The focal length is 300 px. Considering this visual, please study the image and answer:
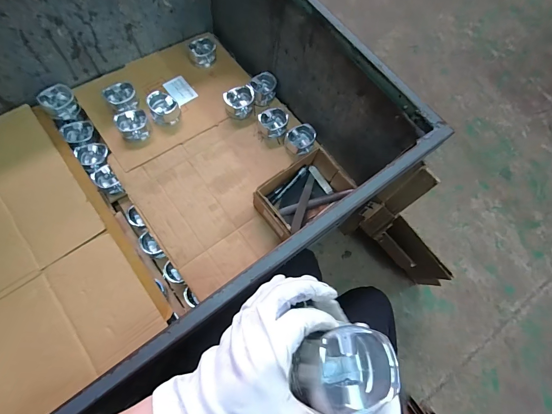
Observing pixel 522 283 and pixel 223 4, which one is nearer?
pixel 223 4

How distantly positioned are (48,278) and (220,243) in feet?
1.180

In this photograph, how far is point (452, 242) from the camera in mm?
1163

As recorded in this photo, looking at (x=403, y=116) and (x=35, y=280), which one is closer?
(x=403, y=116)

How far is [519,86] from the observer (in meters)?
1.495

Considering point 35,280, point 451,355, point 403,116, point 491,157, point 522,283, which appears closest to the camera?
point 403,116

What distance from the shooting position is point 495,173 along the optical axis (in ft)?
4.228

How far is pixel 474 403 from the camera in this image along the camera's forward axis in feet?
3.182

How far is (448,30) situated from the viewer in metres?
1.583

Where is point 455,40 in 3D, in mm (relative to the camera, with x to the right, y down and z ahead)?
(929, -862, 1565)

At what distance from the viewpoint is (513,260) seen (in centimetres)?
115.8

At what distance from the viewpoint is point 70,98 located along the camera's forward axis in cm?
76.7

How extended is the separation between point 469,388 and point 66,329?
1169 millimetres

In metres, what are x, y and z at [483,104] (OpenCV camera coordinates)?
(0.959, -0.474, 1.402)

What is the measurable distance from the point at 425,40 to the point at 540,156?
772 millimetres

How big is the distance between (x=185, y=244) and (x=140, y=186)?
0.180 metres

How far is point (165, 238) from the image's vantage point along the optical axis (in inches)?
27.46

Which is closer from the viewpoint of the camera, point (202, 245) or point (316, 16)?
point (316, 16)

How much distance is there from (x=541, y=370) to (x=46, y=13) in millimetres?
1729

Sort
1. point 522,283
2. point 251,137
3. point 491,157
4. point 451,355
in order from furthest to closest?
point 491,157 → point 522,283 → point 451,355 → point 251,137

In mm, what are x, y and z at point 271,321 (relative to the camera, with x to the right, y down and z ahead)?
(-3, 88, 234)

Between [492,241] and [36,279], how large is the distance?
1.446 m

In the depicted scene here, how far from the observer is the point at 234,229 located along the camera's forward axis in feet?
2.387
